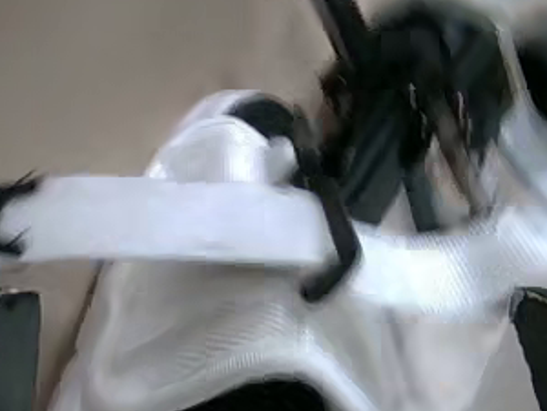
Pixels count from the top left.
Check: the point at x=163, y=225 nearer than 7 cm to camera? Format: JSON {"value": false}
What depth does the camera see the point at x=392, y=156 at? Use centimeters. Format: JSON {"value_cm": 24.2}
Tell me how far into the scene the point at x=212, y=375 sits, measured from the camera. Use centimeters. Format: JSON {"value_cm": 13.1}
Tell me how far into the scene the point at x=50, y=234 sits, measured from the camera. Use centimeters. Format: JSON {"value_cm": 13.1}
